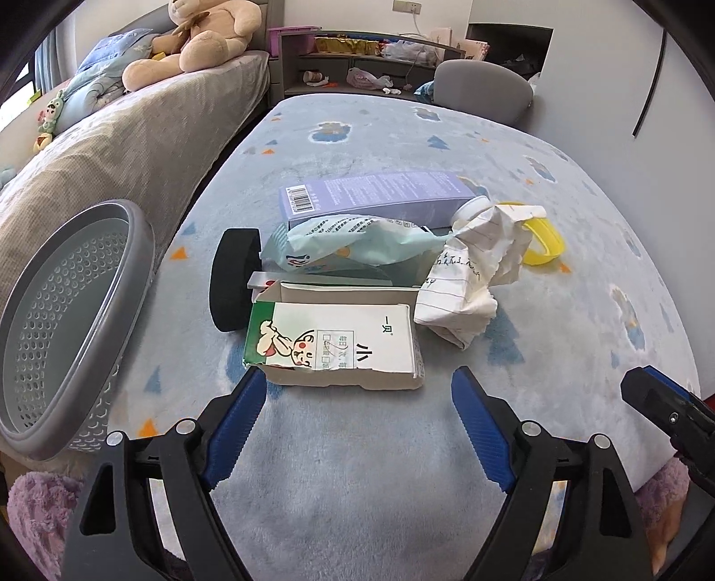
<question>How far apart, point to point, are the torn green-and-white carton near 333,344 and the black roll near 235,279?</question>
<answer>Roughly 61 millimeters.</answer>
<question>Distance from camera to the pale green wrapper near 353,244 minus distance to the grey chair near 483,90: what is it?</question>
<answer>Roughly -475 millimeters.</answer>
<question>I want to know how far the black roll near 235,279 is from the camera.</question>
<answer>Roughly 131 millimeters.</answer>
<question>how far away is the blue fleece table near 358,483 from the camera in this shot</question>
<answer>Roughly 113 millimeters.</answer>
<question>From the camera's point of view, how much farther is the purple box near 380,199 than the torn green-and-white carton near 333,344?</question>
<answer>Roughly 55 millimeters.</answer>
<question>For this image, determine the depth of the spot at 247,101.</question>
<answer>Roughly 933 millimeters.</answer>
